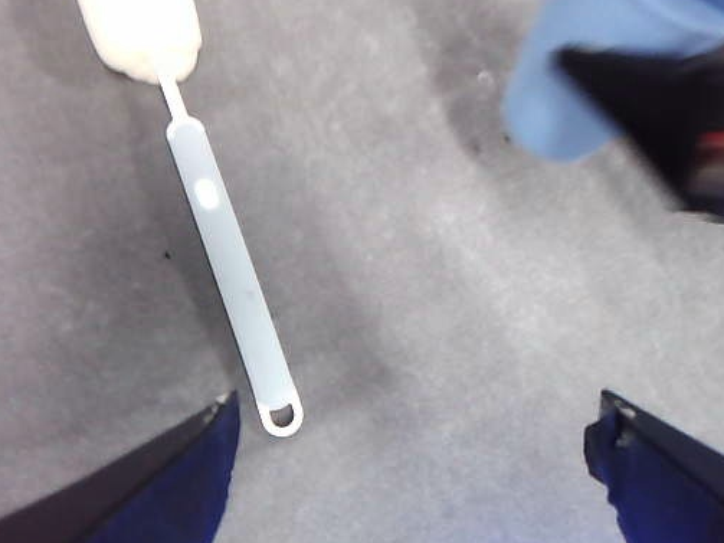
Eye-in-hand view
If grasping right here misses the cup seen at x=622, y=38, was the gripper too far to the right or left in the camera view?
[A] left
[B] right
[A]
Which way would a fan aimed from the cup seen at x=622, y=38 at the brush seen at x=222, y=254 push the air, right or left as seen by the camera?
[A] left
[B] right
[A]
Taking the top-left corner as the origin, which would have the minimum y pixel coordinate, the cup seen at x=622, y=38 or the brush seen at x=222, y=254?
[A] the cup
[B] the brush
[A]
